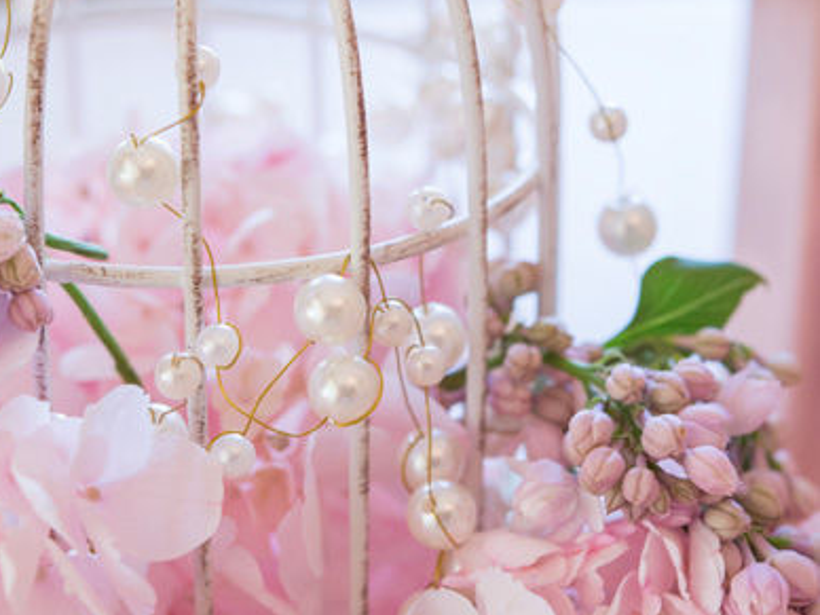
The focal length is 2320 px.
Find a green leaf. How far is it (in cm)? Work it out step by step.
Position in the image: (685, 299)
Endpoints: (607, 341), (753, 271)
Size in the image = sqrt((753 - 607)^2 + (341 - 271)^2) = 162 px
Physical size ≈ 2.9 cm
Distance = focal length * physical size / size in the image = 2320 * 2.9 / 162 = 41.5 cm
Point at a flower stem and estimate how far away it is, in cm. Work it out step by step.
Position in the image: (104, 334)
Endpoints: (68, 284), (140, 385)
Size in the image = sqrt((140 - 68)^2 + (385 - 284)^2) = 124 px
Physical size ≈ 2.2 cm
Distance = focal length * physical size / size in the image = 2320 * 2.2 / 124 = 41.2 cm
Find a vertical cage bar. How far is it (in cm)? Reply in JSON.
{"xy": [191, 151], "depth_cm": 36.5}
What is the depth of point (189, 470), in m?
0.36
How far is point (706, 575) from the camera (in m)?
0.37
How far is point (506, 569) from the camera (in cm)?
38.1
